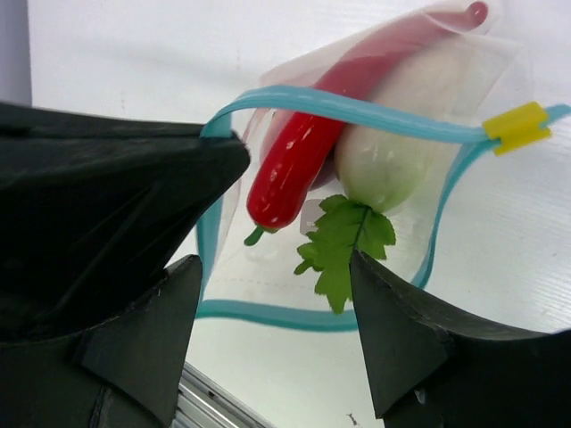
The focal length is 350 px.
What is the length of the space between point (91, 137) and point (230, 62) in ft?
0.815

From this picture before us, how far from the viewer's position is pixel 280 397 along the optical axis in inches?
14.61

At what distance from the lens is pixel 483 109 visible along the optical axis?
0.730ft

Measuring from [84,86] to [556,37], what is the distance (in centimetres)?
47.2

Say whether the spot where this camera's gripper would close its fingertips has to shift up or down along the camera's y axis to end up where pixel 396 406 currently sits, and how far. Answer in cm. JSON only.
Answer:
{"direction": "down", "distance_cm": 3.0}

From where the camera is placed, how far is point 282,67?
288mm

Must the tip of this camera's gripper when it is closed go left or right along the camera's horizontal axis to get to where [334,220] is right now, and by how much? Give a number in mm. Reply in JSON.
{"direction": "right", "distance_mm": 29}

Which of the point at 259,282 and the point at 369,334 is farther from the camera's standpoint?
the point at 259,282

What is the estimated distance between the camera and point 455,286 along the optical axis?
255mm

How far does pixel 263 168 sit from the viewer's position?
0.554 feet

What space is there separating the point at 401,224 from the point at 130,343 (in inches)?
8.74

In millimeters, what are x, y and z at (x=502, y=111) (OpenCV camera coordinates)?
(134, -65, 217)

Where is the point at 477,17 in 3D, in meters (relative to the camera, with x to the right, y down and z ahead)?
(0.114, -0.120, 0.209)

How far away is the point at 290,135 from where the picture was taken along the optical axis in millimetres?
161

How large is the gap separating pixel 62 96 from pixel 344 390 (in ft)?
1.618

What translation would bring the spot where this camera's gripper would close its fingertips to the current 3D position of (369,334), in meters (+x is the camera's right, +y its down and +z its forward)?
(0.033, 0.021, -0.031)

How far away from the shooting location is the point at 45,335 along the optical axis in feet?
0.224

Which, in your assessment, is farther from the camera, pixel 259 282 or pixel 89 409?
pixel 259 282

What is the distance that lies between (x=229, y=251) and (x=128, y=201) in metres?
0.263

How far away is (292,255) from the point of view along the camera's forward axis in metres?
0.325

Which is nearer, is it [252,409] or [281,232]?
[281,232]

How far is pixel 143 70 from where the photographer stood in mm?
376

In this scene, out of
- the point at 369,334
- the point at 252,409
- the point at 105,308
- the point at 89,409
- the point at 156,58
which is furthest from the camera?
the point at 252,409

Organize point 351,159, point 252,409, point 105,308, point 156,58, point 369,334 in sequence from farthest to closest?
point 252,409, point 156,58, point 351,159, point 369,334, point 105,308

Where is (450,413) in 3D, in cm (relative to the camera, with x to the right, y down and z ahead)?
(3.1, 3.7, 6.6)

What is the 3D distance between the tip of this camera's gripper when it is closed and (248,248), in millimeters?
203

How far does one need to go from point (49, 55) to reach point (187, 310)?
49.4 centimetres
